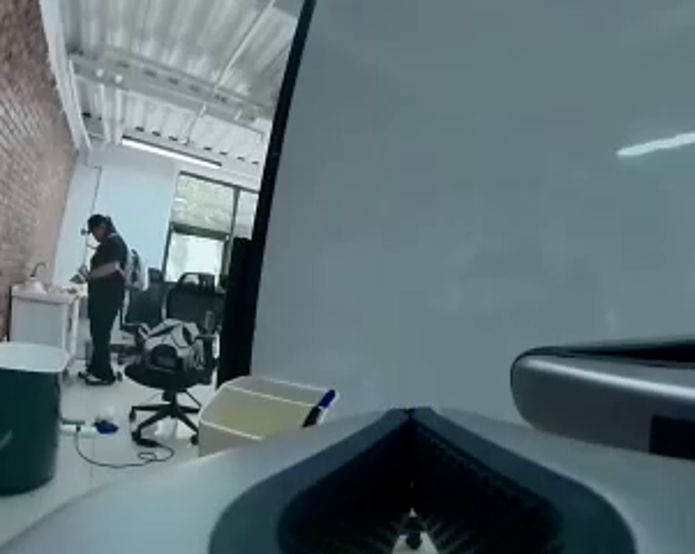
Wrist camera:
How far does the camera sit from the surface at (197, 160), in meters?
3.763
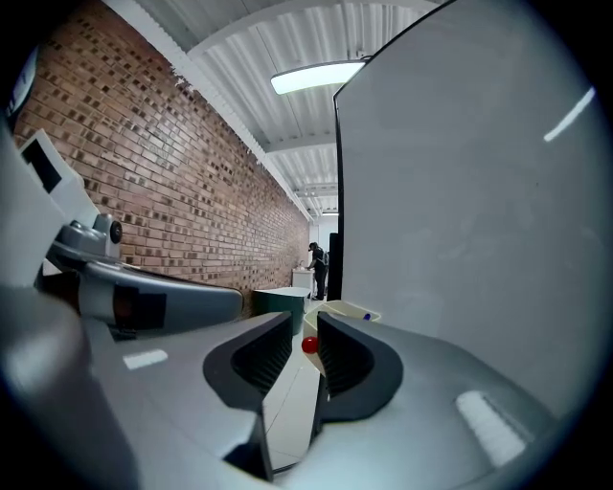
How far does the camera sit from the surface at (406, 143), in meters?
0.211
